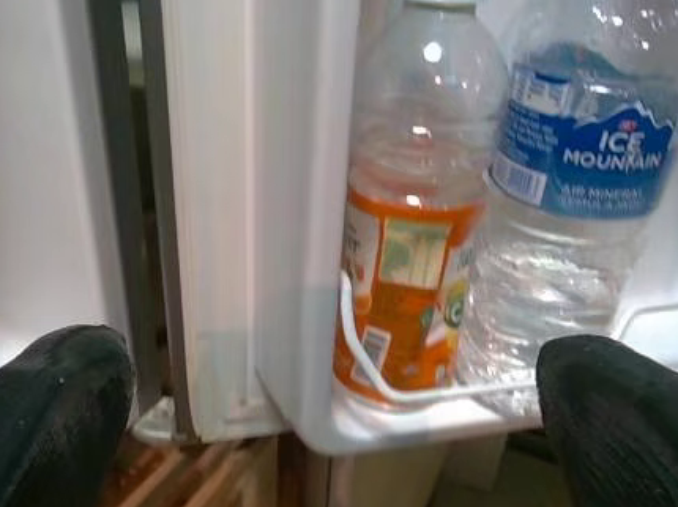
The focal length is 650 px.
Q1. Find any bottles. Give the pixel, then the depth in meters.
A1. (413, 227), 0.230 metres

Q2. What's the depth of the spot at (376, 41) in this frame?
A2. 0.223 metres

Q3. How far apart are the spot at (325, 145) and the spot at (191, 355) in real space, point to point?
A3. 0.140 metres

